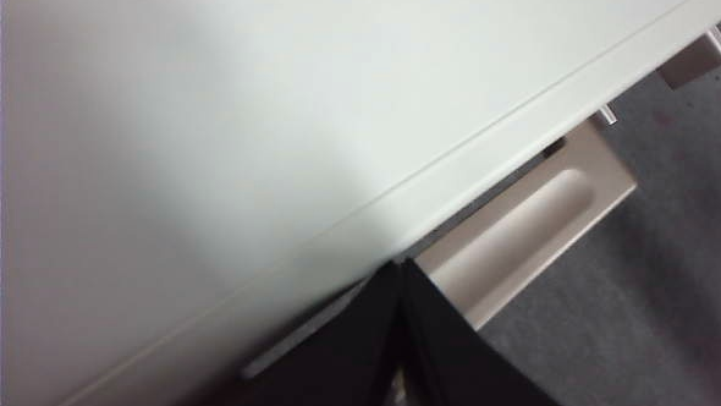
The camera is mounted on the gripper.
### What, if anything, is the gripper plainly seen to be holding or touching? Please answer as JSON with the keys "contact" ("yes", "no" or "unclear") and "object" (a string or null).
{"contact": "unclear", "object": null}

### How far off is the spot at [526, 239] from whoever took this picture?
145 millimeters

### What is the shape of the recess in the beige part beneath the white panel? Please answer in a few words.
Elongated with a rounded end

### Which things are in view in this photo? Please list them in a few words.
White panel, beige recessed part, dark gripper, grey surface

